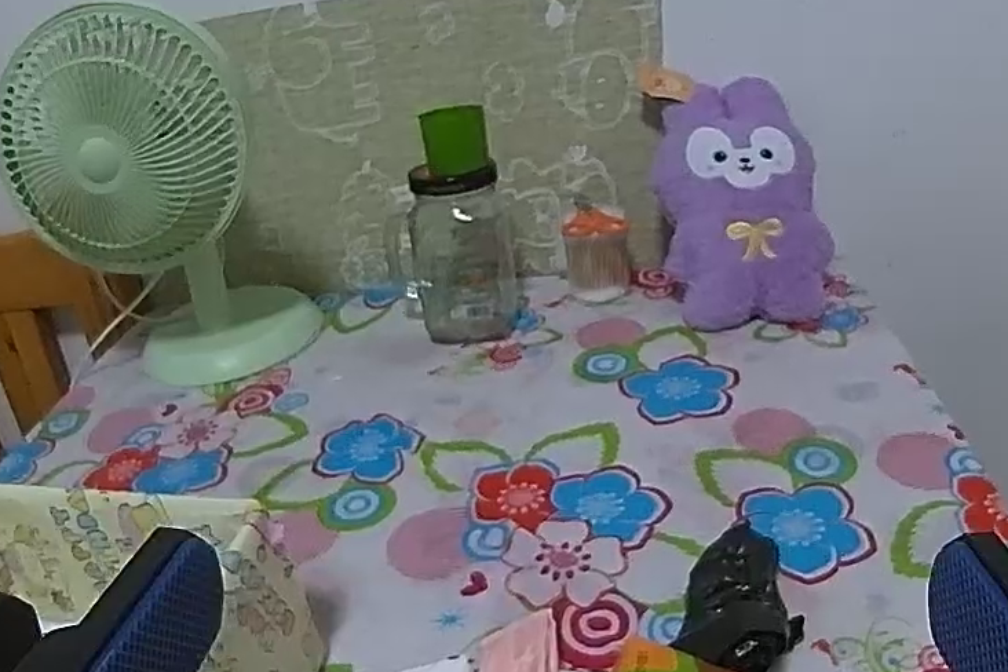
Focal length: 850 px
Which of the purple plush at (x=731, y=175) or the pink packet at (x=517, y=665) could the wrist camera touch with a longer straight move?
the purple plush

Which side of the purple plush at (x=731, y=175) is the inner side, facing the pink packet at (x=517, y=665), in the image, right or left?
left

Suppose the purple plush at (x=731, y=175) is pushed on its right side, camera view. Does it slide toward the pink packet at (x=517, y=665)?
yes

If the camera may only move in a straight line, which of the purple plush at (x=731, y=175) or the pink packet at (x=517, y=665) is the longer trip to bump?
the purple plush

